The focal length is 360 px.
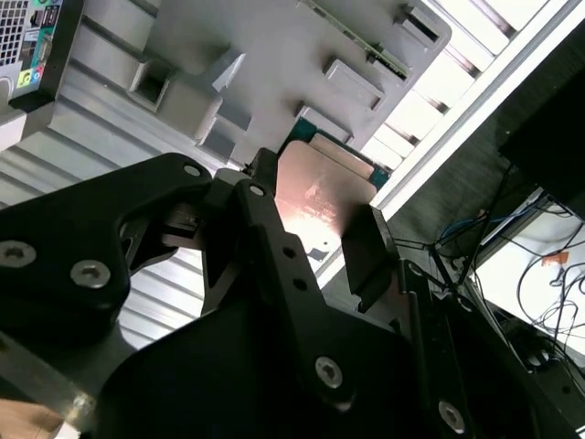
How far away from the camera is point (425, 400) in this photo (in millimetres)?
67

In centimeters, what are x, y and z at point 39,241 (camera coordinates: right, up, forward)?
(-4.5, -0.4, 6.4)

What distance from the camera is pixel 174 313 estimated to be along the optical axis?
500 millimetres

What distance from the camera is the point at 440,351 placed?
8.2cm

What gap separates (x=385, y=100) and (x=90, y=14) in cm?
26.9

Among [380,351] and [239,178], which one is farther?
[239,178]

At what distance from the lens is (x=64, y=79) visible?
13.04 inches

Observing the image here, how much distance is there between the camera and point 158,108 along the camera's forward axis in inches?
8.11

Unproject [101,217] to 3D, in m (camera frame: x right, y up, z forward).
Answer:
(-0.040, 0.000, 0.076)

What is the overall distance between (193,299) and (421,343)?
444 millimetres

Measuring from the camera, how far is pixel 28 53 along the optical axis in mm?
282

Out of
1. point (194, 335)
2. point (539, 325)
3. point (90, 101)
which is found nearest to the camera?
point (194, 335)

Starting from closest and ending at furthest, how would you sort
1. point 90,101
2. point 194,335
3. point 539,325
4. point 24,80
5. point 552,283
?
point 194,335 < point 24,80 < point 90,101 < point 552,283 < point 539,325

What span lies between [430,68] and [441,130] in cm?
6.2

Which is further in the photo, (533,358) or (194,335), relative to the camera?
(533,358)

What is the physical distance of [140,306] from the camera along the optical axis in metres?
0.496

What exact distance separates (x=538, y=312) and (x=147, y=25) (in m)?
1.738

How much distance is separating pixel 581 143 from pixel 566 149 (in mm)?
38

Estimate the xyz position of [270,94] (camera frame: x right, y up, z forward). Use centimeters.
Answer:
(-1.9, 11.4, 33.5)

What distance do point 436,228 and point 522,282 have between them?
0.384 metres

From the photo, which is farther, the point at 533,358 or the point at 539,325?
the point at 533,358

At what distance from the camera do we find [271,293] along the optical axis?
0.075 meters

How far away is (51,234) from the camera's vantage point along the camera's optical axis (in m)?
0.066
